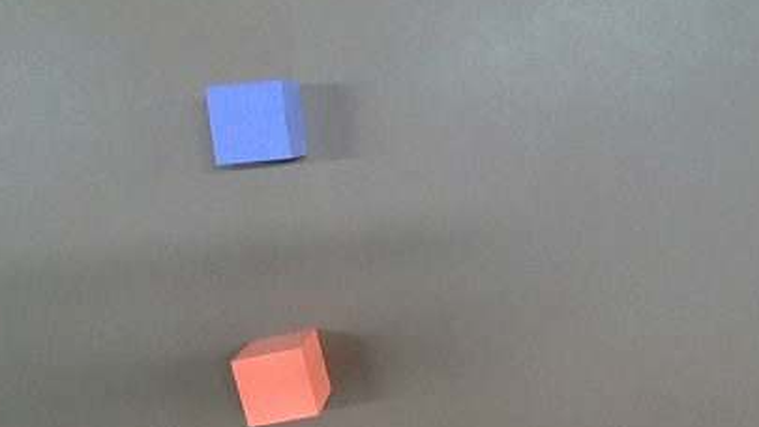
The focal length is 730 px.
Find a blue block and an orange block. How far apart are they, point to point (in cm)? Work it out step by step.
Blue block: pixel (255, 117), depth ~ 55.5 cm
Orange block: pixel (280, 373), depth ~ 60.0 cm
Difference across the image ~ 20.3 cm
Depth difference = 60.0 - 55.5 = 4.5 cm
Straight-line distance = sqrt(difference across the image**2 + depth difference**2) = sqrt(20.3**2 + 4.5**2) = 20.8 cm
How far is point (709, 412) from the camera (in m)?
0.649
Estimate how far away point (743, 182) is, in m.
0.604
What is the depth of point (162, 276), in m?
0.652
